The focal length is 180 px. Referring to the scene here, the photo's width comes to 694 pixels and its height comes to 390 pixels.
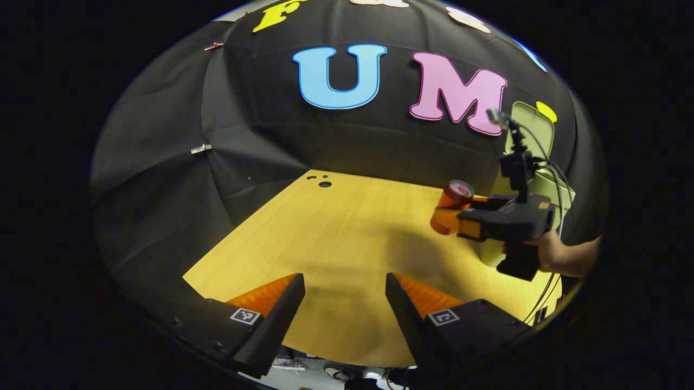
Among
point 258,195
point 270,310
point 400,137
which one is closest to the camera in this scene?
point 270,310

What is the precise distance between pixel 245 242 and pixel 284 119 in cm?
56.2

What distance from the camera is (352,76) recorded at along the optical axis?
449 mm

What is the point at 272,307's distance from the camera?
0.284 ft

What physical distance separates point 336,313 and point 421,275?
0.682 feet

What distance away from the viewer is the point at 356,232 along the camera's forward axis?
0.468m

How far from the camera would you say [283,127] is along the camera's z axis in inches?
25.48

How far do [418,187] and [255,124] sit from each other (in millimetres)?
804

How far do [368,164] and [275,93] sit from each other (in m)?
0.526

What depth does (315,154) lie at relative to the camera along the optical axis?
0.719 metres

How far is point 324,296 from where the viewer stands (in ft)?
0.943

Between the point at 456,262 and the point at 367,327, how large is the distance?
0.286m

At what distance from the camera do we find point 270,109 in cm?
59.1

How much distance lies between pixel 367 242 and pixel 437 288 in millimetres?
220

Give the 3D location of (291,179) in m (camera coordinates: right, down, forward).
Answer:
(-0.262, -0.123, 0.806)

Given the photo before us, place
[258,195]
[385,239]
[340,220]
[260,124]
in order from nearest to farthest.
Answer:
[385,239] < [340,220] < [260,124] < [258,195]

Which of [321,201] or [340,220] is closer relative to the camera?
[340,220]

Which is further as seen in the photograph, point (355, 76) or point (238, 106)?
point (238, 106)

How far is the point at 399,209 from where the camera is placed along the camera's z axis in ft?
1.874

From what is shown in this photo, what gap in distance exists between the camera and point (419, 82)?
406mm

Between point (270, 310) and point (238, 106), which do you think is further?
point (238, 106)

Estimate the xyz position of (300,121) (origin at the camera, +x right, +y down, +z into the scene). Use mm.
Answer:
(-183, -369, 617)

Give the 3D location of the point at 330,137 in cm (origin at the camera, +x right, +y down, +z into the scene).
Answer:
(-6.2, -28.9, 64.5)
